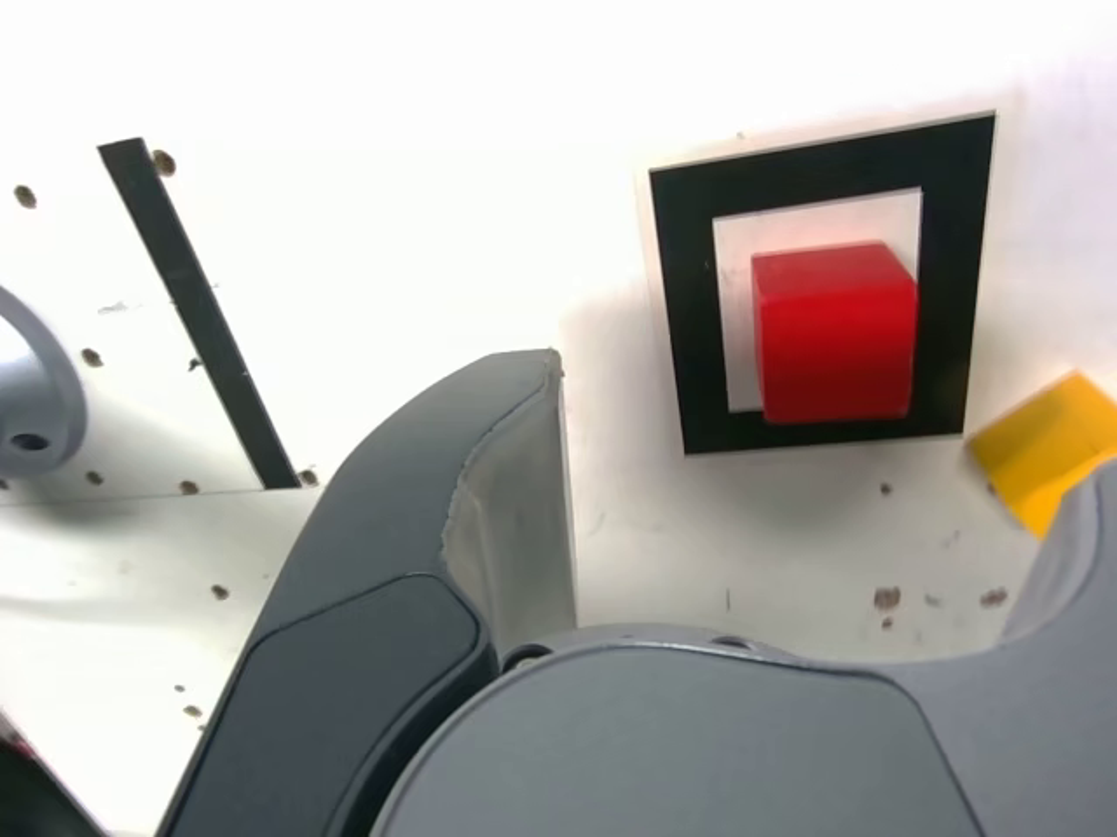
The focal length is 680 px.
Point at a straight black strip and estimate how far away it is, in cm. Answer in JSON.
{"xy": [126, 157], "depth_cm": 24.0}
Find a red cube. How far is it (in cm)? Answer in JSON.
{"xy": [835, 309], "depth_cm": 18.4}
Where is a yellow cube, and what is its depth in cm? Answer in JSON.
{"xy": [1056, 436], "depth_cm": 21.2}
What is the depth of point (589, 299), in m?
0.236
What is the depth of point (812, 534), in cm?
26.9
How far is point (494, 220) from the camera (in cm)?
22.8
